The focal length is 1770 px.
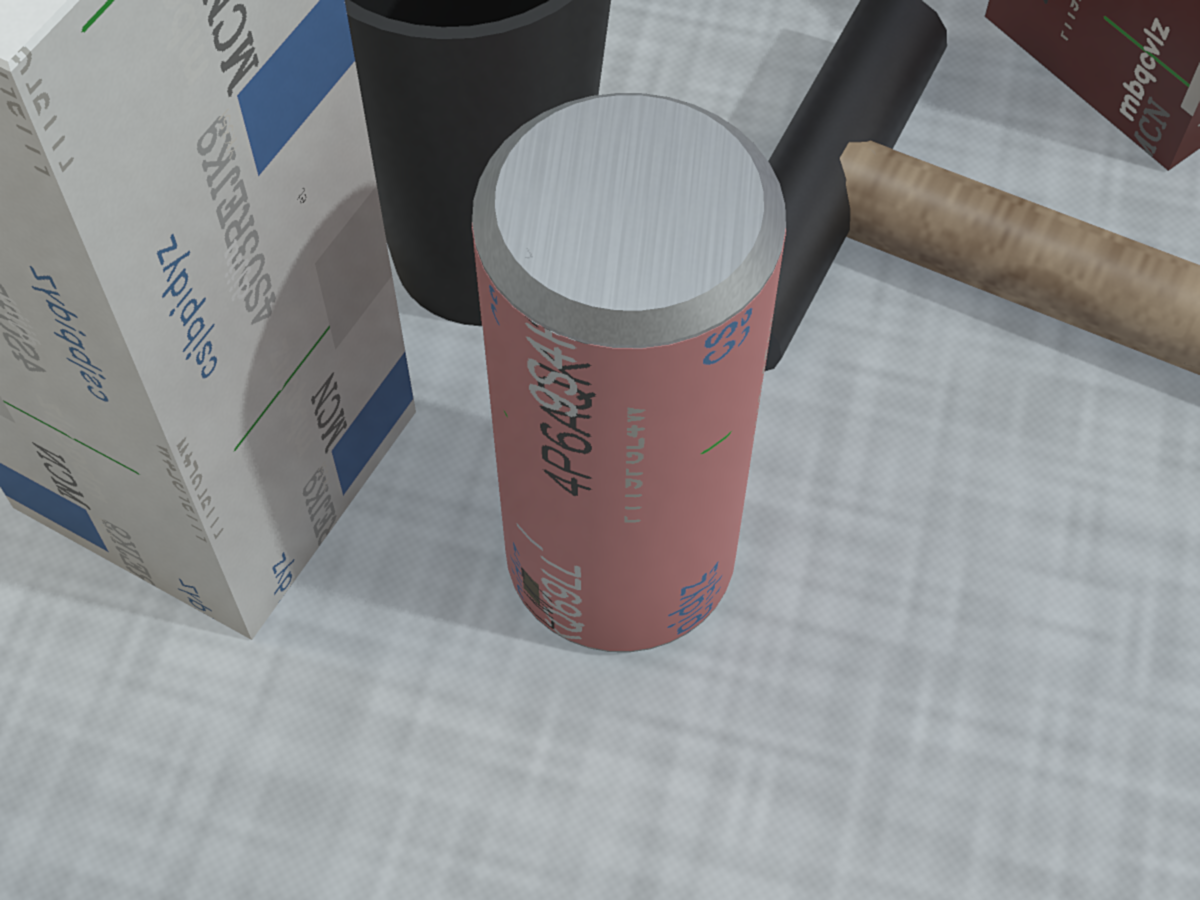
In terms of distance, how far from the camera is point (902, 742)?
15.35 inches

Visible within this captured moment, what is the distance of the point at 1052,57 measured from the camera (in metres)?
0.480

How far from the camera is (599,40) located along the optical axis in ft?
1.216

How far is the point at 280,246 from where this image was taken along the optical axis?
1.077 ft

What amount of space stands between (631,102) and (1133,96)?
0.681 ft

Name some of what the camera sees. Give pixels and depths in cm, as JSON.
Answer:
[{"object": "can", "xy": [625, 358], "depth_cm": 29.0}]

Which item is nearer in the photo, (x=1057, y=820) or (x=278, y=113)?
(x=278, y=113)

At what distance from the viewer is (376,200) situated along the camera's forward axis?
0.357m

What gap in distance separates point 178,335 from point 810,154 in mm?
187

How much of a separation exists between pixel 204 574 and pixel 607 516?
9.6 centimetres

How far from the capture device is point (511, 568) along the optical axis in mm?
396

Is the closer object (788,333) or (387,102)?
(387,102)

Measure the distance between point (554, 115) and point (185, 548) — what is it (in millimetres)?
129

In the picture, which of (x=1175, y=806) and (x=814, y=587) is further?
(x=814, y=587)

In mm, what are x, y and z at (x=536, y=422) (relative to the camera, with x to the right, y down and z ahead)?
(-11, -5, 319)

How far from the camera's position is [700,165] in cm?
30.0

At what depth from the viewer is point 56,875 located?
1.231 feet

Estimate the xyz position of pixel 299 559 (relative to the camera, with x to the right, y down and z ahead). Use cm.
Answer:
(-6.9, 2.5, 40.5)
